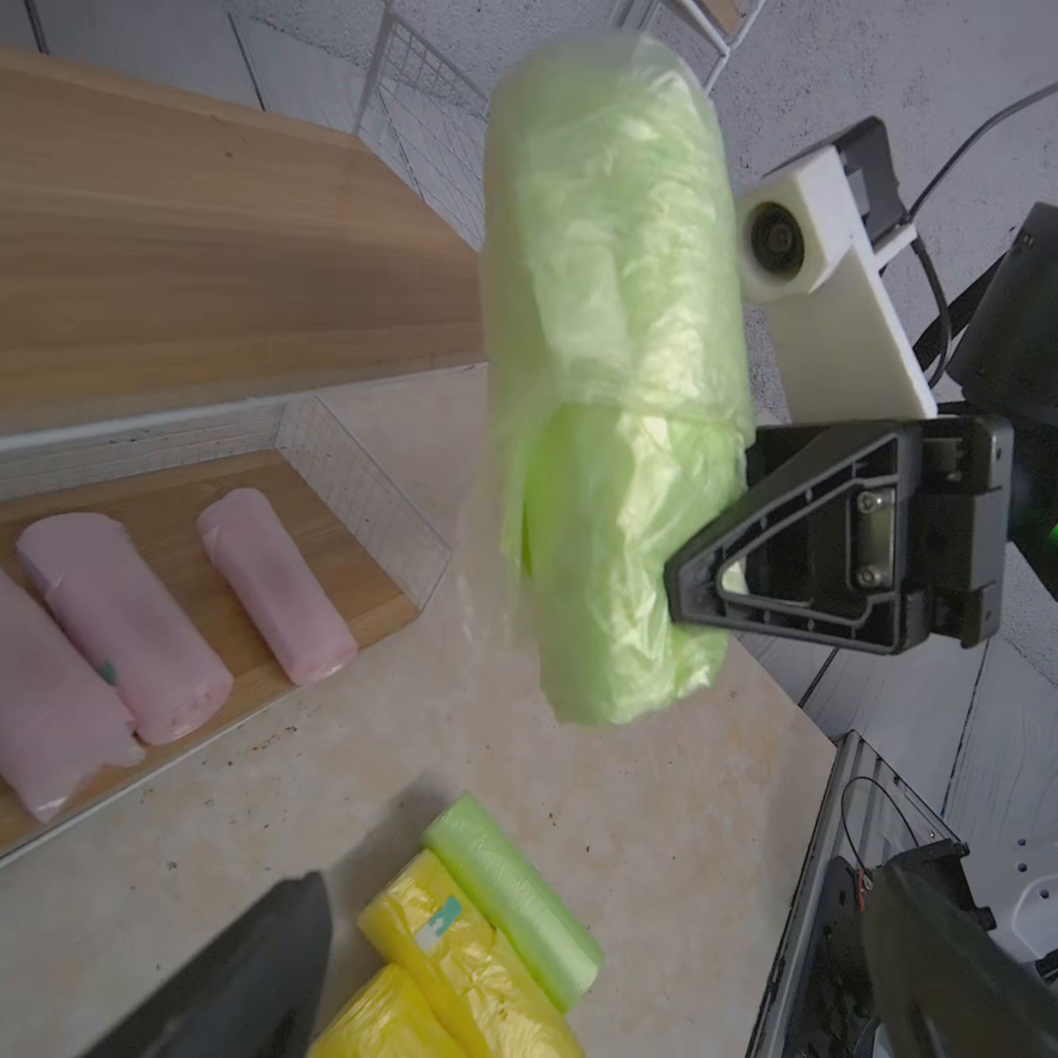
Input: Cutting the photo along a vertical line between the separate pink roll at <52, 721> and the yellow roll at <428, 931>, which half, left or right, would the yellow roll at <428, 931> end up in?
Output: right
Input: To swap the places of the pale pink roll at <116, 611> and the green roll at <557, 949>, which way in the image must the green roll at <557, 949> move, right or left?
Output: left
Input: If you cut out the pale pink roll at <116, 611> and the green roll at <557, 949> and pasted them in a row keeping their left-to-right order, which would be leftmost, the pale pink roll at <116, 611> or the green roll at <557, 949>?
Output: the pale pink roll
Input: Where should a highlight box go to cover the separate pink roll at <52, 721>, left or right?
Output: left
